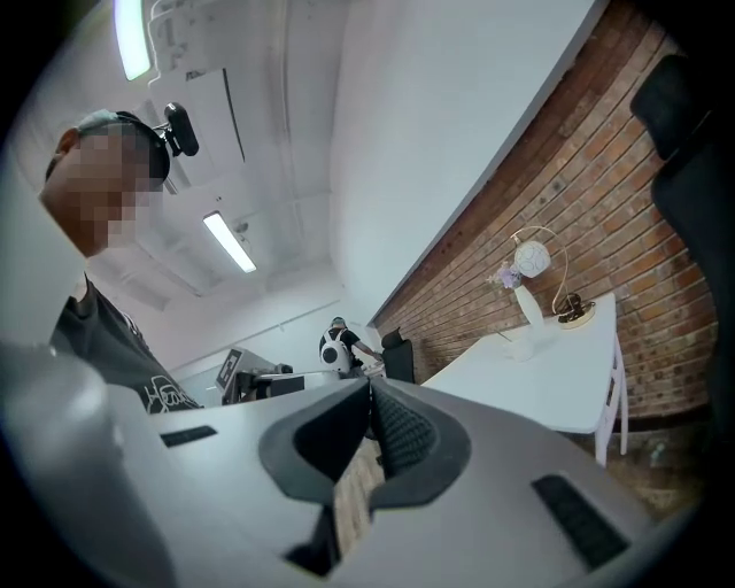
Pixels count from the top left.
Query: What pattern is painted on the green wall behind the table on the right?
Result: The wall behind that table is not painted green; it is made of reddish-brown brick.
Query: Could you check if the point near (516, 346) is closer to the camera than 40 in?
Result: yes
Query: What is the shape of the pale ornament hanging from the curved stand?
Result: Round, like a ball
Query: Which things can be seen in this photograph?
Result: The photograph shows two people, a white table with a vase of flowers and a hanging round ornament, dark chairs, ceiling lights, a brick wall and a gripper.
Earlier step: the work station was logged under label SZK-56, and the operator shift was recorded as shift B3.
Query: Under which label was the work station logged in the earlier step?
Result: The work station was logged under label SZK-56.
